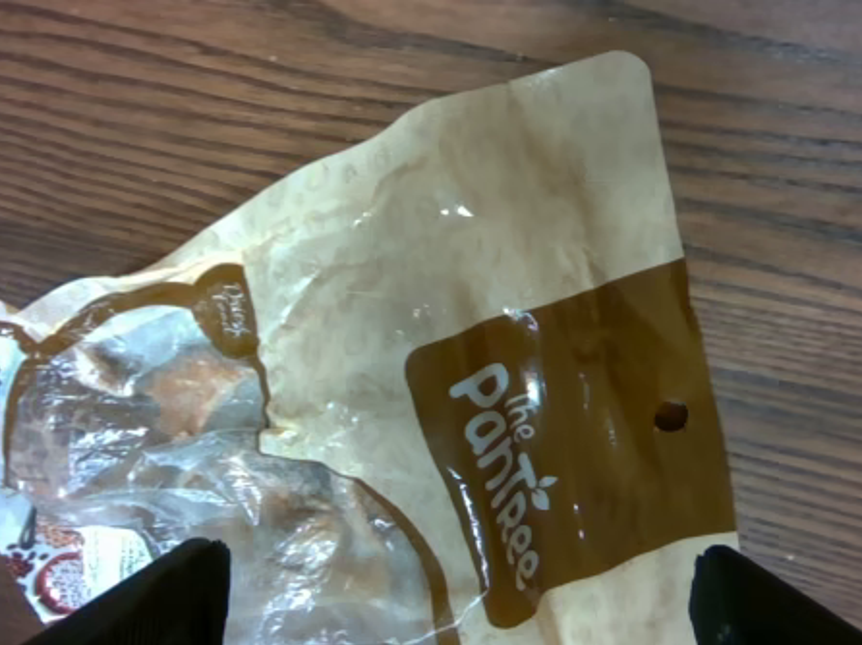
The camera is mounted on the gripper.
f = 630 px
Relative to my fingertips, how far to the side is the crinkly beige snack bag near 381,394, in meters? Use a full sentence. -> Taken left-right from the claw, the crinkly beige snack bag near 381,394 is located 0.017 m left.
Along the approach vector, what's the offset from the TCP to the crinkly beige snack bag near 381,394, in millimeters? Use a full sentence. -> Along the tool axis, the crinkly beige snack bag near 381,394 sits beyond the tool tip by 42 mm.
